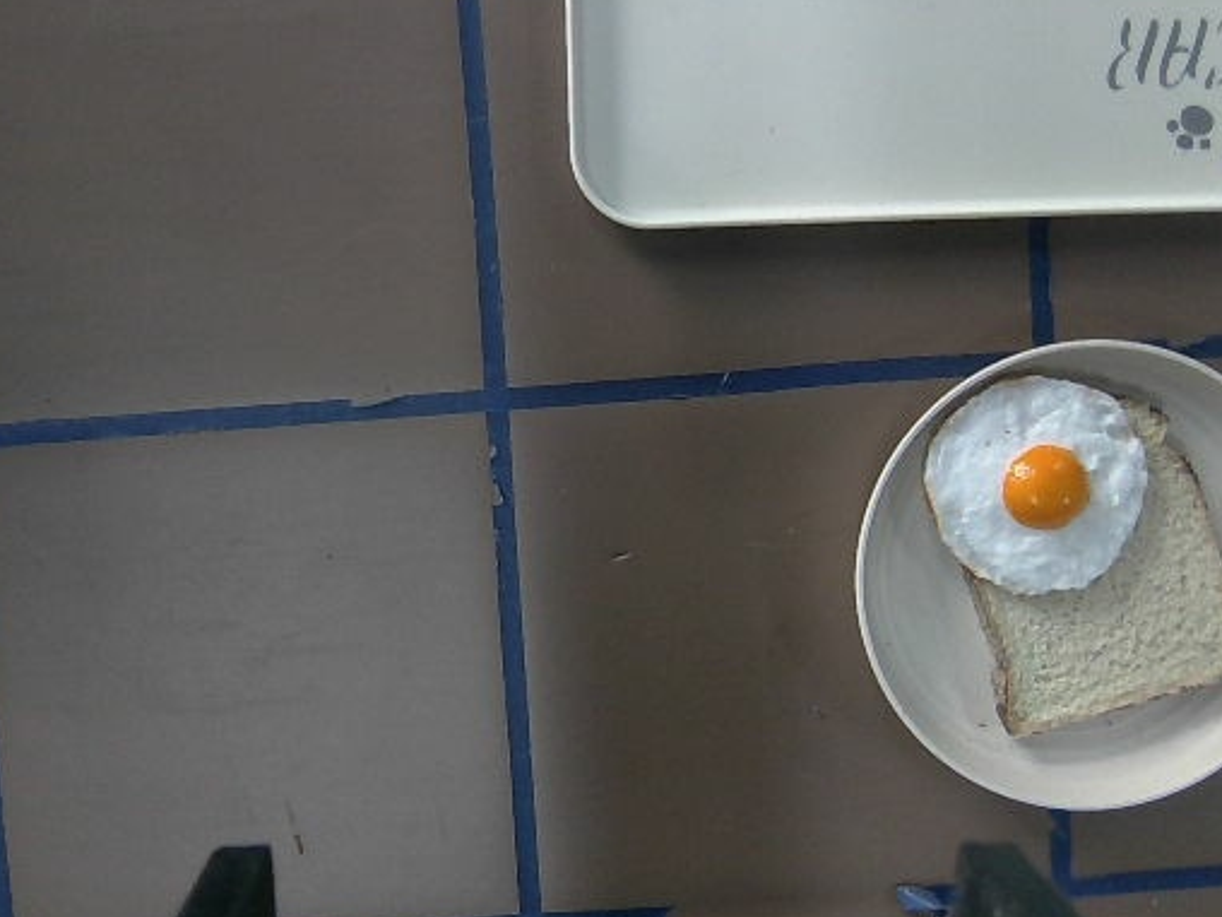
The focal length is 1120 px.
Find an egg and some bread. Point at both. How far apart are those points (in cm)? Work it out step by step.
Egg: at (1033, 468), depth ≈ 45.4 cm
Bread: at (1155, 626), depth ≈ 47.2 cm
Difference across the image ≈ 9.0 cm
Depth difference = 47.2 − 45.4 = 1.8 cm
Total distance = √(difference across the image² + depth difference²) = √(9.0² + 1.8²) = 9.2 cm
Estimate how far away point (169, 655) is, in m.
0.498
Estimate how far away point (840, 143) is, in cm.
47.9
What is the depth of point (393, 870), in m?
0.503
